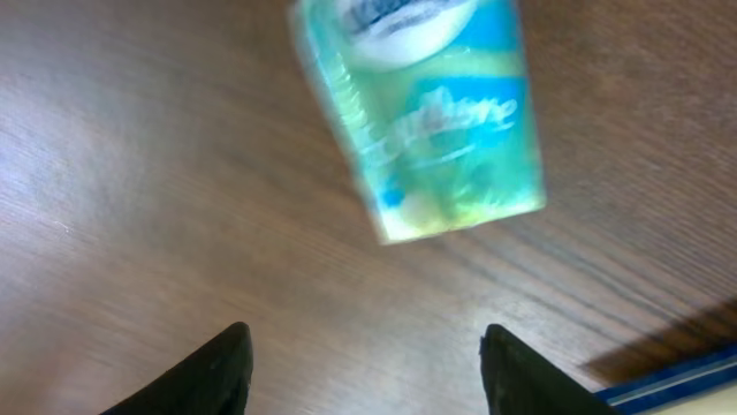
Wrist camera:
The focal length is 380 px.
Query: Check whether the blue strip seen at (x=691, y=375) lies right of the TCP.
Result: yes
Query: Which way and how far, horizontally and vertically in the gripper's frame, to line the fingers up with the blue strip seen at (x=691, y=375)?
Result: 5.5in right / 2.4in down
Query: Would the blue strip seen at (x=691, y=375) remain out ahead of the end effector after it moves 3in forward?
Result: no
